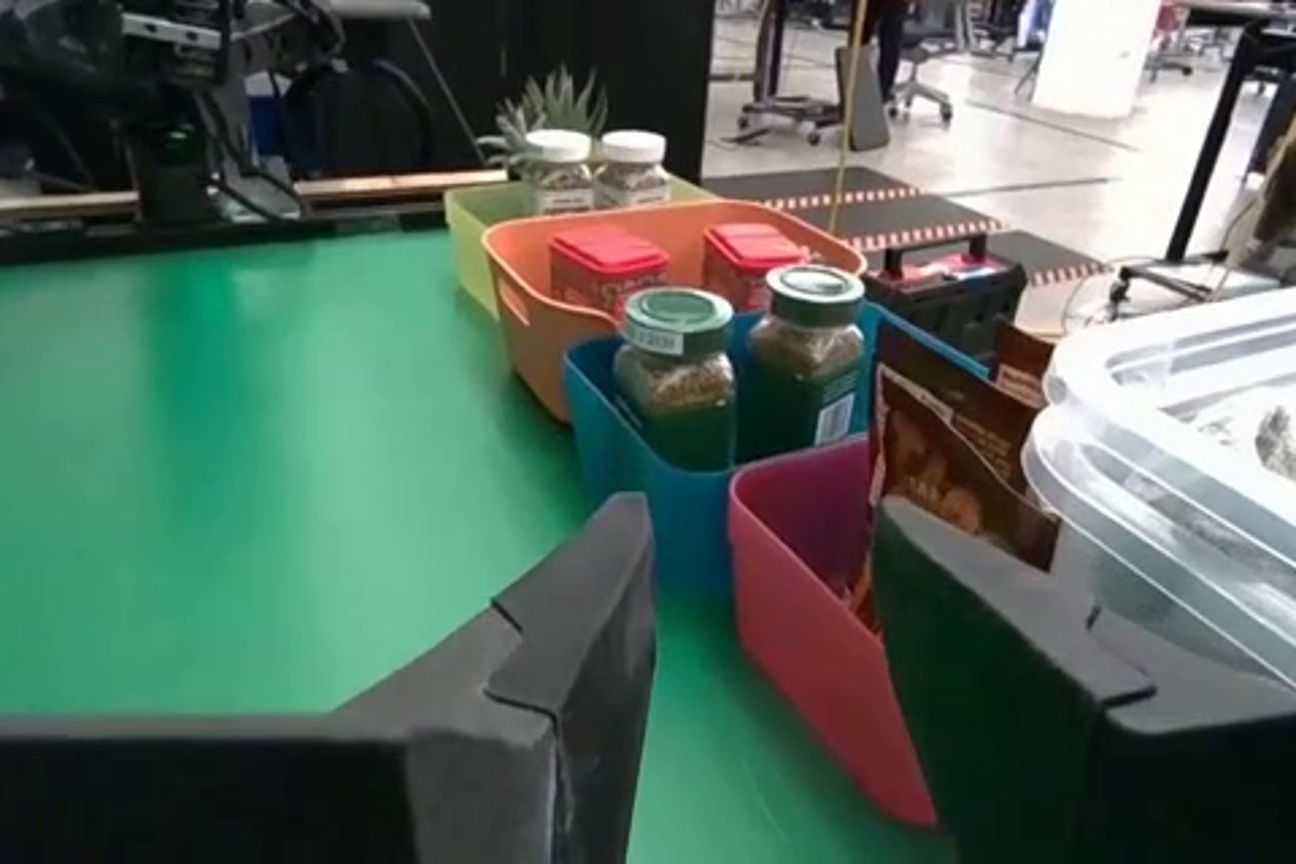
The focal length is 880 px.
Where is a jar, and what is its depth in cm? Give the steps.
Location: (668, 365)
Opposite edges: (616, 379), (733, 379)
Apparent span = 733 - 616 = 117 px
Real span: about 4.8 cm
Distance from the camera = focal length * real span / apparent span = 880 * 4.8 / 117 = 36.1 cm
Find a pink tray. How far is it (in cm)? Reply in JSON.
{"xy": [800, 495], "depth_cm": 34.3}
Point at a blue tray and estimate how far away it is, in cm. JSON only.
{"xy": [622, 463], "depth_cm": 37.1}
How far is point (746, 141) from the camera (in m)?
4.975
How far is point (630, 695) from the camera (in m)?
0.086
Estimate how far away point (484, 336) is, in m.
0.571
